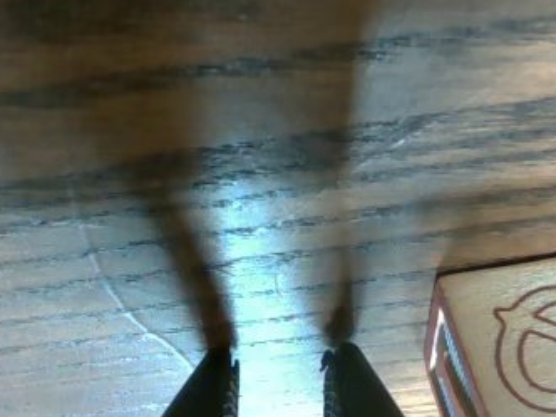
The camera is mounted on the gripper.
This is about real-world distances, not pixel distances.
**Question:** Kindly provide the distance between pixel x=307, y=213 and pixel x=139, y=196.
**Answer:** about 2.1 cm

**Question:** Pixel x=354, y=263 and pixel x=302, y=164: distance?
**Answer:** about 2.2 cm

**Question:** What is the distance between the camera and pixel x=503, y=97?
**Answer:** about 5.9 cm

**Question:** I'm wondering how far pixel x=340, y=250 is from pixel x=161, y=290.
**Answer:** about 2.6 cm

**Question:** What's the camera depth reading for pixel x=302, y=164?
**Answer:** about 6.4 cm

